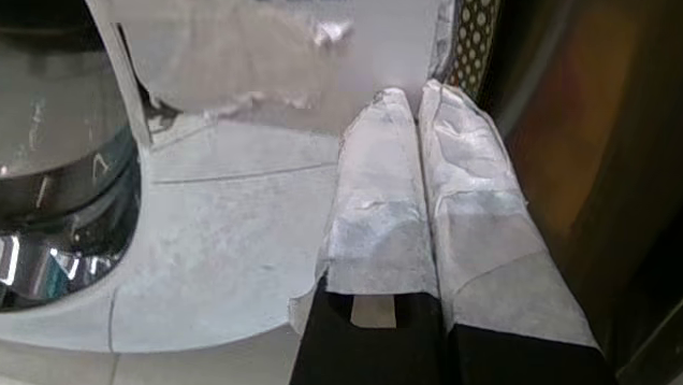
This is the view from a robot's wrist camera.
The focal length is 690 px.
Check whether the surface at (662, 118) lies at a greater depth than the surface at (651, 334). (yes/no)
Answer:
No.
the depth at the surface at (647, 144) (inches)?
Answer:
7.8 inches.
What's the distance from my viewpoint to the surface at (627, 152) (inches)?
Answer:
7.8 inches.
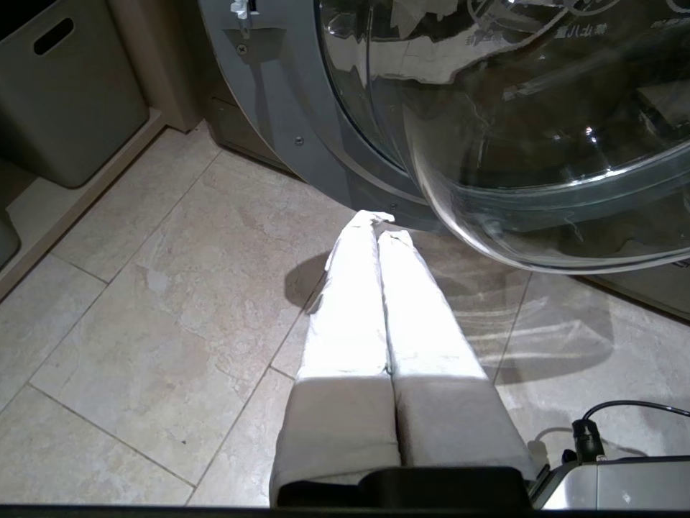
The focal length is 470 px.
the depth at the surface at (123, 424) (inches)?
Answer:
29.4 inches.
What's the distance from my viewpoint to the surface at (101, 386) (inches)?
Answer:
30.6 inches.
